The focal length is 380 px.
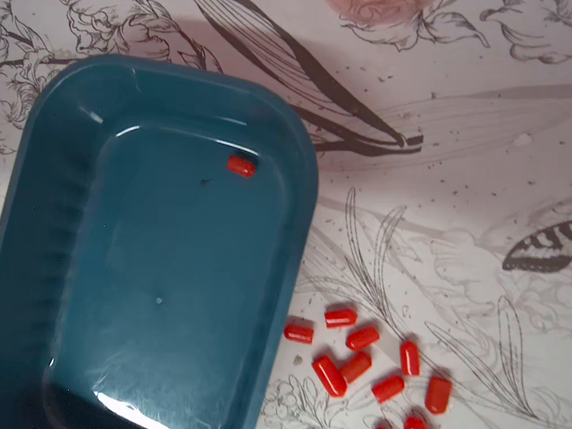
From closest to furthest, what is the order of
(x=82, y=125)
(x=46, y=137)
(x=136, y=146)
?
1. (x=46, y=137)
2. (x=82, y=125)
3. (x=136, y=146)

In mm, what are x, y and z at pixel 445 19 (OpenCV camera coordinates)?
(89, -106, 263)

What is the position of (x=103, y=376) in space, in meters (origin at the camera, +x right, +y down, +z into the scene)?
(-0.129, 0.106, 0.243)

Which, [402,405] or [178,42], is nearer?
[402,405]

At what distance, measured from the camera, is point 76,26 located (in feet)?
0.889

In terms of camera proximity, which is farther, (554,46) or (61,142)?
(554,46)

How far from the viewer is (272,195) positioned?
0.831 feet

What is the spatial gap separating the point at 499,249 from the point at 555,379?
72mm

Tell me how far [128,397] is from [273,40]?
9.67 inches

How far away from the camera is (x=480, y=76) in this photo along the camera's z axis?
25.9 cm

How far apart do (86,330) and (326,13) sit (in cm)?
25.5

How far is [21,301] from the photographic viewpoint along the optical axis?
21.6cm

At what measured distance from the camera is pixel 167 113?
25.1 cm

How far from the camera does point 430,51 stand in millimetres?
261

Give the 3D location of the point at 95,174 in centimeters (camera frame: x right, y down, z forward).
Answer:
(-13.7, -2.8, 25.6)

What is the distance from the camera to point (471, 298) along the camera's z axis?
24.7cm

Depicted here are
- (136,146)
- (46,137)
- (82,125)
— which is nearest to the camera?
(46,137)

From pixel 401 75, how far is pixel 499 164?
0.241ft

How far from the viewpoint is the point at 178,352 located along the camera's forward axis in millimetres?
244

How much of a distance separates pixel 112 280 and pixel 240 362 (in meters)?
0.104

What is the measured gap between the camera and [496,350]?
0.244 m

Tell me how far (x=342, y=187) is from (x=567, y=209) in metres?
0.118
